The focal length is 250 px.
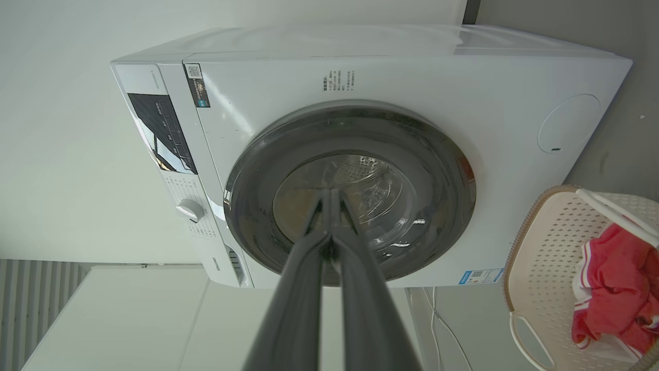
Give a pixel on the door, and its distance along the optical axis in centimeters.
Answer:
(258, 205), 50.1 centimeters

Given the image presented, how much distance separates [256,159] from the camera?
0.407 meters

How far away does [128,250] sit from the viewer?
1676 millimetres

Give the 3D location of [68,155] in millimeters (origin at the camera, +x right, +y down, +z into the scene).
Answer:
(-1265, -138, 1203)

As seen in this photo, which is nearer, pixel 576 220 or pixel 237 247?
pixel 576 220

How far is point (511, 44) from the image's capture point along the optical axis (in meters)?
0.427

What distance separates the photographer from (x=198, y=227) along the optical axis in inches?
23.11

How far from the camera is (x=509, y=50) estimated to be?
14.97 inches

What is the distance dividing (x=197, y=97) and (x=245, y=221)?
0.808ft

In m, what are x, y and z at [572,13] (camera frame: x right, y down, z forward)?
(0.509, -0.353, 0.493)

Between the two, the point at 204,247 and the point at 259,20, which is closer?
the point at 204,247

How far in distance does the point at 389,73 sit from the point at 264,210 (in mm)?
339

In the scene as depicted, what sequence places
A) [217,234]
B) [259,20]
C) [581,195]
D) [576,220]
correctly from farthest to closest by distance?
[259,20]
[217,234]
[576,220]
[581,195]

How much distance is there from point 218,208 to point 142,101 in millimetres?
241

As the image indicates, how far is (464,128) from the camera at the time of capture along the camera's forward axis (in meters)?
0.426

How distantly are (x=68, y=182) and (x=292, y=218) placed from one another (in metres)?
1.483

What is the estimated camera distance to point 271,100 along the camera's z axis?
395mm

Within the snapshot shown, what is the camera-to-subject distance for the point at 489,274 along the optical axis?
0.699 meters
